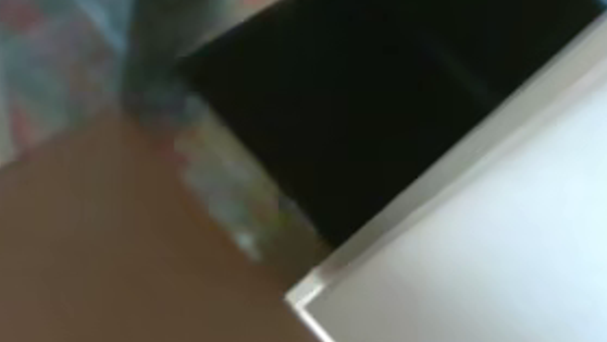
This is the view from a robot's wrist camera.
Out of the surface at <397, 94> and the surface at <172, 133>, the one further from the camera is the surface at <172, 133>.
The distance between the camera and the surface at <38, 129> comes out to 2511 mm.
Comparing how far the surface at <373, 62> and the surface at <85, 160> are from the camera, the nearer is the surface at <85, 160>.
